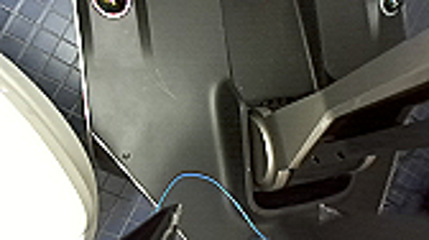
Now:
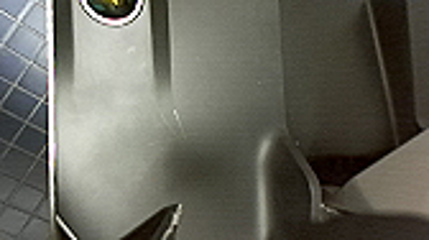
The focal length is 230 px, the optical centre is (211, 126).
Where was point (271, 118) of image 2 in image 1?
[219, 70]
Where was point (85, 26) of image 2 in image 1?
[97, 19]
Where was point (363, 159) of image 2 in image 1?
[292, 99]
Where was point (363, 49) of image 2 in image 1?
[289, 23]
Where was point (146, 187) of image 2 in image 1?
[143, 114]
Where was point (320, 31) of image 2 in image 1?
[256, 13]
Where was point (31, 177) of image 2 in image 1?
hidden
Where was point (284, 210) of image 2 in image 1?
[229, 124]
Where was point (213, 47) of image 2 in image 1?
[177, 27]
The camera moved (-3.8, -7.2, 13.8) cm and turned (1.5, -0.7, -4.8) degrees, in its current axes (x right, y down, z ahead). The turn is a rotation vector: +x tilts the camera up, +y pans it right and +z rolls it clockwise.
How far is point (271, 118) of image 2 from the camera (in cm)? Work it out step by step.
Match in image 1: (219, 70)
Lens distortion: small
Without the rotation = (219, 70) rotated by (-1.5, 0.7, 4.8) degrees = (226, 77)
Disparity in x = 226 - 271 = -45 px
Pixels from centre = 226 - 211 = 15 px
Depth = (focal length · move right - pixels from centre · move ahead) / disparity = (230 · (-3.8) - 15 · 13.8) / (-45) = (-874 - 207) / (-45) = -1081 / (-45) = 24.0 cm
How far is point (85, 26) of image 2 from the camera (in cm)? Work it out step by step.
Match in image 1: (97, 19)
Lens distortion: small
Without the rotation = (97, 19) rotated by (-1.5, 0.7, 4.8) degrees = (111, 18)
Disparity in x = 111 - 85 = 26 px
Pixels from centre = 111 - 211 = -100 px
Depth = (focal length · move right - pixels from centre · move ahead) / disparity = (230 · (-3.8) - (-100) · 13.8) / 26 = (-874 - (-1380)) / 26 = 506 / 26 = 19.5 cm
